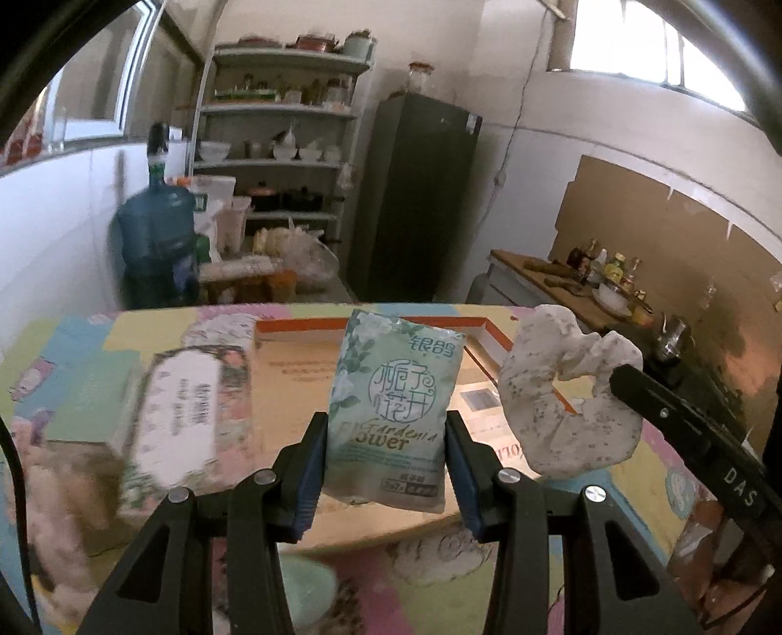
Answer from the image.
Question: width of the floral tissue pack seen at (397, 369)? A rough figure will do.
Answer: 4 cm.

Question: Camera distance of the floral tissue pack seen at (397, 369)? A rough figure will do.
Answer: 11 cm.

